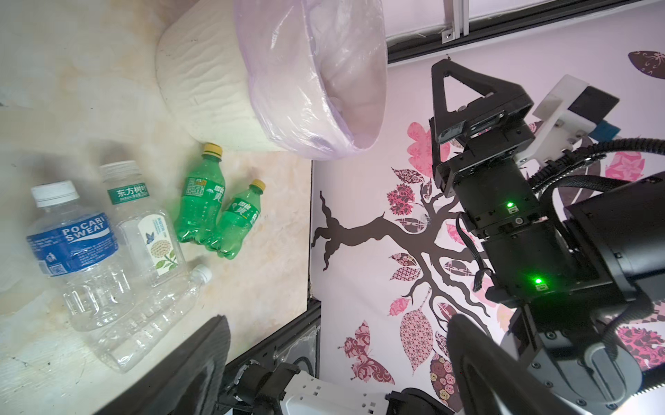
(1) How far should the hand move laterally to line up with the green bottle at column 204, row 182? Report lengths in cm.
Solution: left: 21.1 cm
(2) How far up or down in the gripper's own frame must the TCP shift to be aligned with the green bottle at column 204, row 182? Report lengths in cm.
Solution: down: 6.1 cm
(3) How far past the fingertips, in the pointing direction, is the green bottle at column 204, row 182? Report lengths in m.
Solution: 0.291 m
